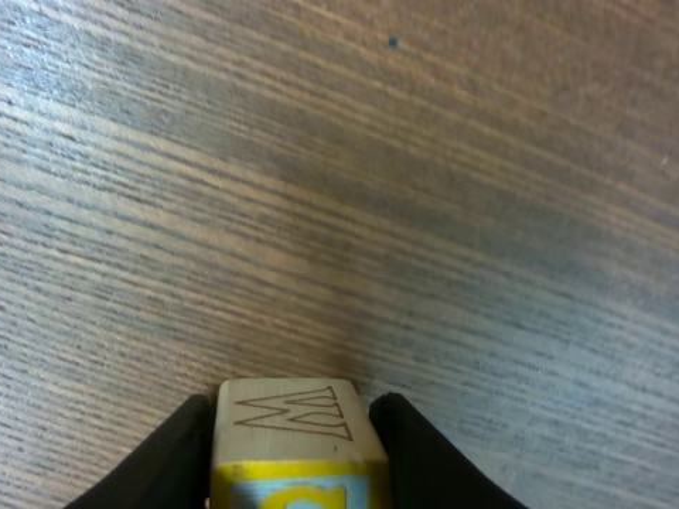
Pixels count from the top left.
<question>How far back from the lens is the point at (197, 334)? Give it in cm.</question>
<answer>9.8 centimeters</answer>
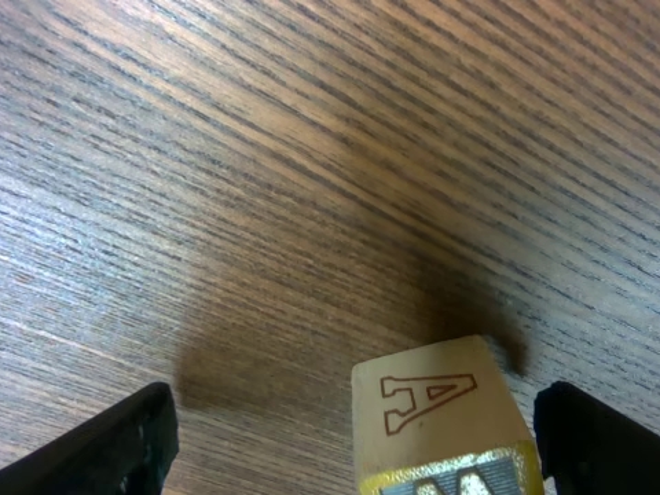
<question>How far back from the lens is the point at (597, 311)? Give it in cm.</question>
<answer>9.4 centimeters</answer>
